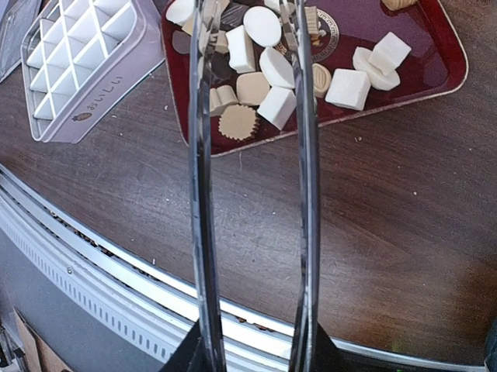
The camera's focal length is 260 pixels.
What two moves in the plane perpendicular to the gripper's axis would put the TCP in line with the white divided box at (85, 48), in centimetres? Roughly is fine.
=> left 16 centimetres, up 13 centimetres
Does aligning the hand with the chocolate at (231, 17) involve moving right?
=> no
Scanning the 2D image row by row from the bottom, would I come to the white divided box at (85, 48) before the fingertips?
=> no
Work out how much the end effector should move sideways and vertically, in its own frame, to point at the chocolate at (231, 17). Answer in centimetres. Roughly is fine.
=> left 2 centimetres, up 14 centimetres
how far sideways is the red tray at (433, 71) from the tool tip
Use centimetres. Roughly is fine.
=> right 14 centimetres
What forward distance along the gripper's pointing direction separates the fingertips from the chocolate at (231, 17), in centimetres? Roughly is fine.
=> ~17 centimetres
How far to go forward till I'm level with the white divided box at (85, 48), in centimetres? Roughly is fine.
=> ~17 centimetres
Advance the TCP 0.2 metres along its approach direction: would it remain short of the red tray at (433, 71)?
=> no
